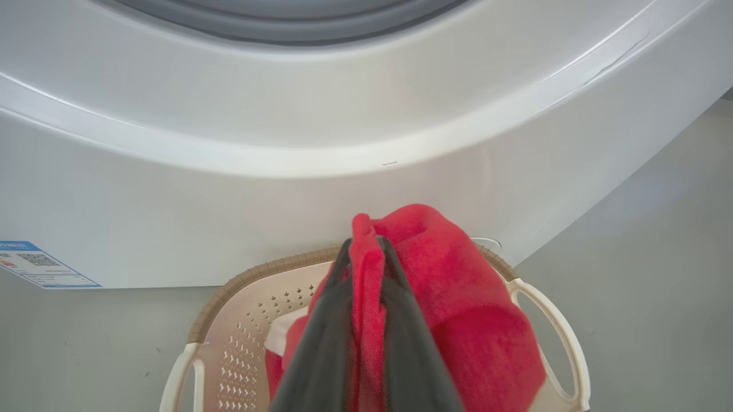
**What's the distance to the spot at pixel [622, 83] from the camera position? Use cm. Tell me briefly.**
17.6 cm, roughly.

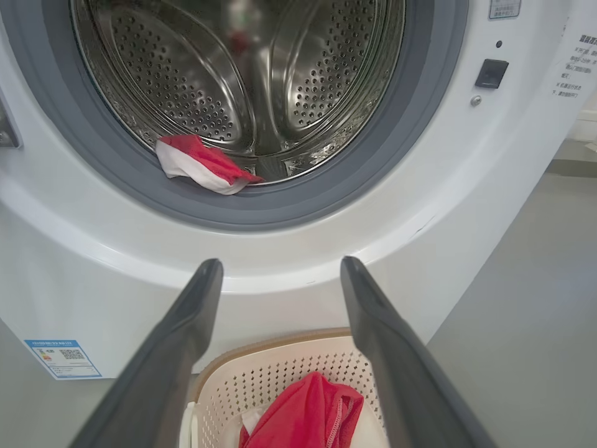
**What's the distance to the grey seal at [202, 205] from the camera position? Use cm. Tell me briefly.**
31.1 cm, roughly.

